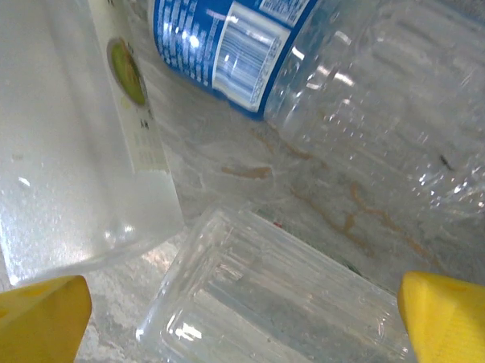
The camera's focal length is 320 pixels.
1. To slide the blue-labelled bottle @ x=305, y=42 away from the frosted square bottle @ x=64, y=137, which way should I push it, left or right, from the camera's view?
right
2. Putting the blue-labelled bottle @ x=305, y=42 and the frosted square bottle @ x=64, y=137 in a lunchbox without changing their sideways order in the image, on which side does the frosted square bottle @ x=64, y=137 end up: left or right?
left
